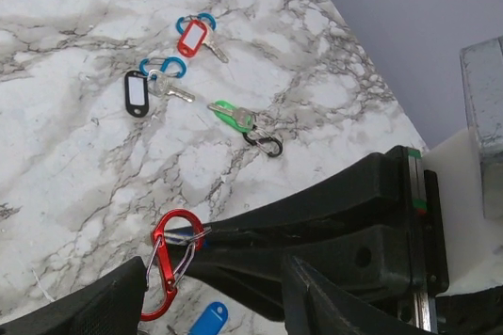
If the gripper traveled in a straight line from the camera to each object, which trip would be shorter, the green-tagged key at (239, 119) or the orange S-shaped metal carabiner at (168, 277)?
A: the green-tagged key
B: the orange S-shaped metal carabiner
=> B
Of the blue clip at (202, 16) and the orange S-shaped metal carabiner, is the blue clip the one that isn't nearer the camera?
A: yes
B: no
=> A
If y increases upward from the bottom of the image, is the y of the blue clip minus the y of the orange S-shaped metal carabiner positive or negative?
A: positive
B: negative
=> A
